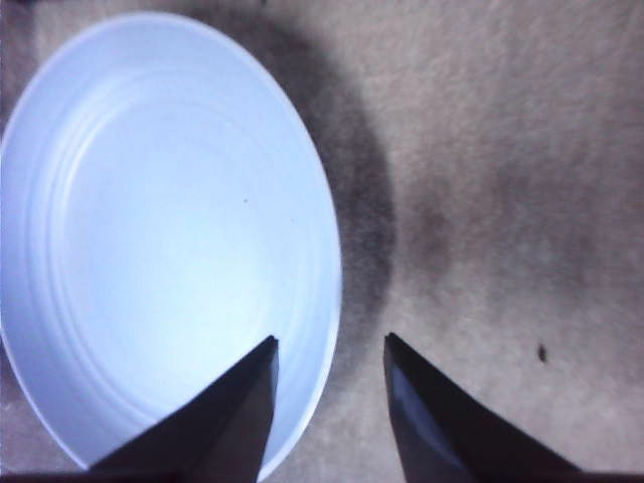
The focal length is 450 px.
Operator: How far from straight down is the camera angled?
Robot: 27°.
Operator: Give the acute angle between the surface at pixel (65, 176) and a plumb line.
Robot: 56°.
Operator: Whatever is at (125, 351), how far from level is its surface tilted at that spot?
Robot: 4°.
